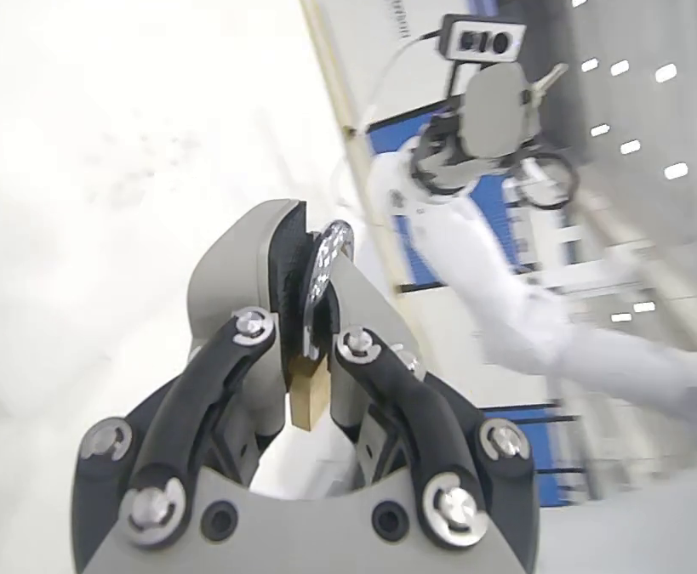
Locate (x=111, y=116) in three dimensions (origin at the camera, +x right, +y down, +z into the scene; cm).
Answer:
(-14.8, -10.6, 23.0)

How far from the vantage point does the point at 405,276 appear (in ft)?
12.526

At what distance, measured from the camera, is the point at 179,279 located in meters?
0.281

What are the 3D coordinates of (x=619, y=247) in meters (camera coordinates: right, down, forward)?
(3.542, -0.523, 5.477)

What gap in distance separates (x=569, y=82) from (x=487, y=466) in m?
7.282

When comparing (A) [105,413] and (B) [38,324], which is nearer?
(B) [38,324]

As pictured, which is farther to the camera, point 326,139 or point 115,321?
point 326,139

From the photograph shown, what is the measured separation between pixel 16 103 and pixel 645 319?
647.0 centimetres

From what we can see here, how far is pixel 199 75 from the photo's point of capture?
0.326 metres

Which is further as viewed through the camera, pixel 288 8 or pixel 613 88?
pixel 613 88

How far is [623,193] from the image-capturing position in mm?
6133

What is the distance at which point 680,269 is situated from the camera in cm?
535.4

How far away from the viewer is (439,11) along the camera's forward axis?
8.465 ft

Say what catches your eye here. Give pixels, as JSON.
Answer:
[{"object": "key", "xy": [547, 81]}]

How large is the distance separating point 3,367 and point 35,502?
0.064m

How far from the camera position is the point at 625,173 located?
614.9 cm

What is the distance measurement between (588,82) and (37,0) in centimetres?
727.2

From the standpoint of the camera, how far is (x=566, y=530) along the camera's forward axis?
45.4cm
